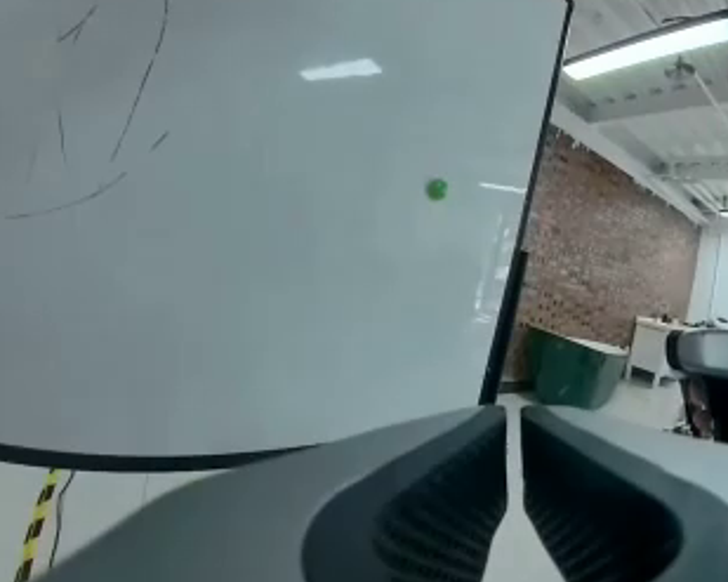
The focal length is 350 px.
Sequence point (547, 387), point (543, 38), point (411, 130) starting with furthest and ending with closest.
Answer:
1. point (547, 387)
2. point (543, 38)
3. point (411, 130)

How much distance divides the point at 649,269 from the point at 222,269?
5837 millimetres

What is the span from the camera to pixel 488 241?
0.63 meters

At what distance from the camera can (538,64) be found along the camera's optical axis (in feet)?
1.91

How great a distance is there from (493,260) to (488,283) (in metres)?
0.05

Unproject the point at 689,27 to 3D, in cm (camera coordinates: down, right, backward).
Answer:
(-147.8, 168.2, -104.7)

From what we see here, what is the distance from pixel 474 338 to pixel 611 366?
128.54 inches

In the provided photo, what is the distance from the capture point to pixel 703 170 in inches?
125.24

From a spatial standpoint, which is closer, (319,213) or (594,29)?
(319,213)

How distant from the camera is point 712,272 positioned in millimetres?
4393

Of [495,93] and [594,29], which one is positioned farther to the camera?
[594,29]

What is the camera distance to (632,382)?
4083 millimetres

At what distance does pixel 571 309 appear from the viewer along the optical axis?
370.5 centimetres

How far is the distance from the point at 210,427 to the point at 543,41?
2.909 ft

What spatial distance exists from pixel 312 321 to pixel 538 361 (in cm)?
343.9

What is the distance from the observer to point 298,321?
0.49 metres

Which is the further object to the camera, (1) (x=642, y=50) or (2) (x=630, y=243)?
(2) (x=630, y=243)

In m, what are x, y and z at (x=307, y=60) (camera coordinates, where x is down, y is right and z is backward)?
(-0.270, -0.087, -0.398)

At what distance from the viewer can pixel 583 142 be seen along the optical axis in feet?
10.72

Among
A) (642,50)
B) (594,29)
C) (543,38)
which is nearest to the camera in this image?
(543,38)

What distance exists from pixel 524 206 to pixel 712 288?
6.95 metres

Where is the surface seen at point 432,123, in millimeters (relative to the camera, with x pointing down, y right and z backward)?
(-255, 91, -506)

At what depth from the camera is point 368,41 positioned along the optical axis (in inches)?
16.65
